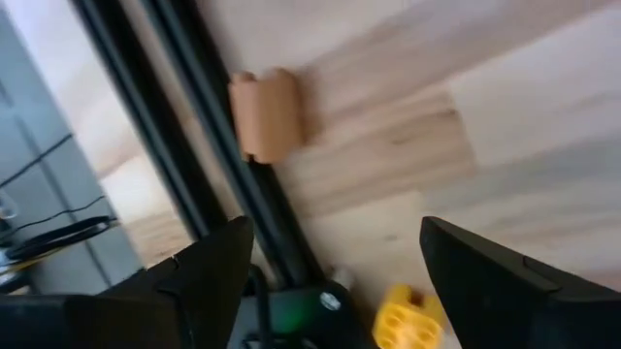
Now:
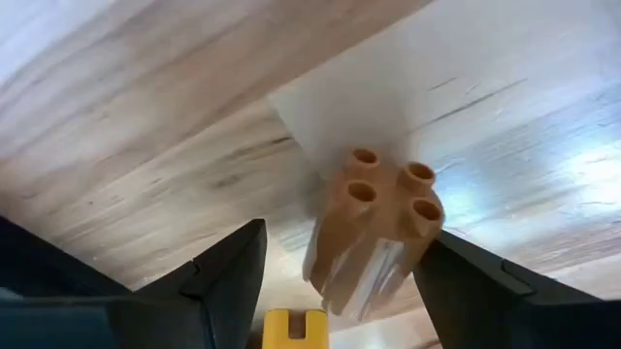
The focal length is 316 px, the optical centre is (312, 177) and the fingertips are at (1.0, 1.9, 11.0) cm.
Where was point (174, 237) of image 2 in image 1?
[359, 178]
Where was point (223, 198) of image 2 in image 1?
[397, 153]
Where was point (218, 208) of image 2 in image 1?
[391, 161]
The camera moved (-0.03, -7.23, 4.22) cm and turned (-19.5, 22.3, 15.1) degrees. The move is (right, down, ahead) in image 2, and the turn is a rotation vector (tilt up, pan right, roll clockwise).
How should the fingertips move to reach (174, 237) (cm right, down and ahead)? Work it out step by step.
Match in image 1: (359, 178)
Lens distortion: small
With the camera's turn undone = (359, 178) rotated by (19.5, -22.3, -15.1) degrees = (216, 69)
Parallax in y = 69 − 237 = -168 px
Pixels from centre = 69 − 177 = -108 px
Depth = (focal length × move down − pixels from centre × move ahead) / parallax = (316 × (-7.23) − (-108) × 4.22) / (-168) = (-2284.68 − (-455.76)) / (-168) = -1828.92 / (-168) = 10.9 cm
Right of the camera = (x − centre x) × depth / focal length = (174 − 312) × 10.9 / 316 = -4.8 cm
Down from the camera = (y − centre y) × depth / focal length = (237 − 177) × 10.9 / 316 = 2.1 cm
Offset = (right, down, depth) − fingertips = (-4.8, 2.1, 10.9) − (1.0, 1.9, 11.0) = (-5.8, 0.2, -0.1) cm
Between the fingers? no
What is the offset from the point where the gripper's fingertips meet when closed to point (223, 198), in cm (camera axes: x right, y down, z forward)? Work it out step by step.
Match in image 1: (397, 153)
Lens distortion: small
With the camera's turn undone = (397, 153) rotated by (19.5, -22.3, -15.1) degrees = (249, 32)
Parallax in y = 32 − 198 = -166 px
Pixels from centre = 32 − 177 = -145 px
Depth = (focal length × move down − pixels from centre × move ahead) / parallax = (316 × (-7.23) − (-145) × 4.22) / (-166) = (-2284.68 − (-611.9)) / (-166) = -1672.78 / (-166) = 10.1 cm
Right of the camera = (x − centre x) × depth / focal length = (223 − 312) × 10.1 / 316 = -2.8 cm
Down from the camera = (y − centre y) × depth / focal length = (198 − 177) × 10.1 / 316 = 0.7 cm
Offset = (right, down, depth) − fingertips = (-2.8, 0.7, 10.1) − (1.0, 1.9, 11.0) = (-3.8, -1.2, -0.9) cm
Between the fingers? maybe
